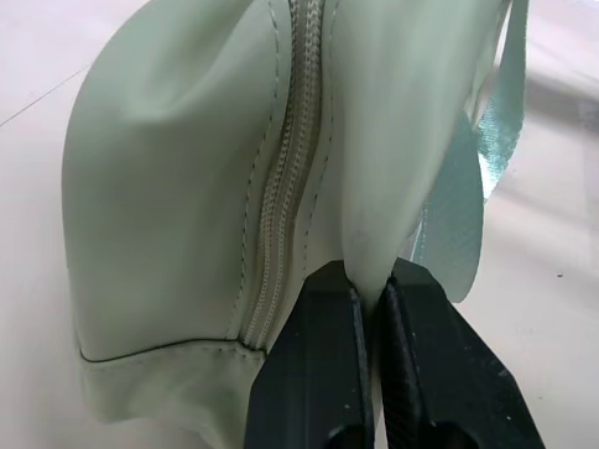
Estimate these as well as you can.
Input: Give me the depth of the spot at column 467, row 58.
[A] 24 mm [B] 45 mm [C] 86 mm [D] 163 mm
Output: [C]
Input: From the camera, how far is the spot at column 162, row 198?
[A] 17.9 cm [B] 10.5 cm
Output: [B]
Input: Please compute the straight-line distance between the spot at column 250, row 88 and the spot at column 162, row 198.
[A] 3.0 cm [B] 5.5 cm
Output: [A]
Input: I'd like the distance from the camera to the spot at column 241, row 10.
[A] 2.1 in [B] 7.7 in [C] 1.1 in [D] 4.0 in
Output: [D]
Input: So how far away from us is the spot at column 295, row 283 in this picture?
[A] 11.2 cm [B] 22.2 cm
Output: [A]
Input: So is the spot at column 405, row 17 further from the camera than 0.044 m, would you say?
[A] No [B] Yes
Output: [B]
